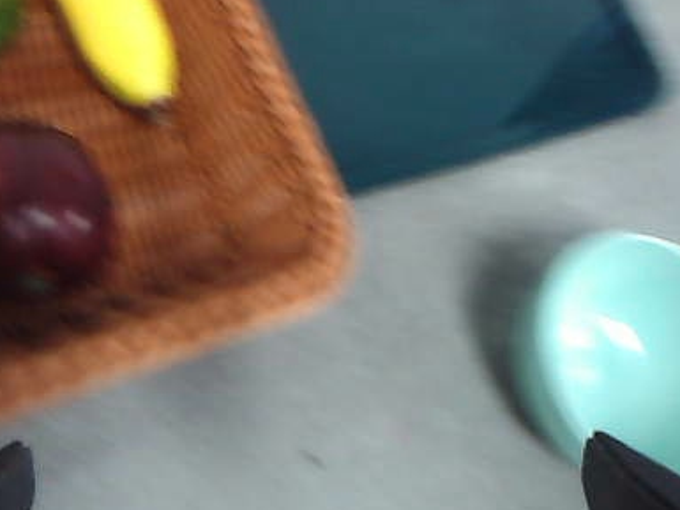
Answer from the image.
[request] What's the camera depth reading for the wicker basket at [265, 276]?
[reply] Around 31.0 centimeters.
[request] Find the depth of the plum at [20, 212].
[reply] Around 26.9 centimeters.
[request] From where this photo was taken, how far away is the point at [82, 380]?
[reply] Around 26.4 centimeters.
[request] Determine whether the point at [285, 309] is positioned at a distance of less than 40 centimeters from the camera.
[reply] Yes.
